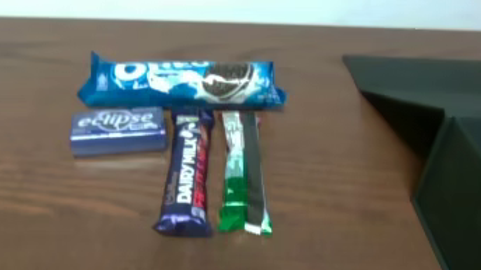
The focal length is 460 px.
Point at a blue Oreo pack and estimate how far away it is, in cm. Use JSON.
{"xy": [207, 84], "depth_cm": 41.0}
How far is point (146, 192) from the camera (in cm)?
35.1
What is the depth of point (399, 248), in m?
0.32
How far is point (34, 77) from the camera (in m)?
0.48
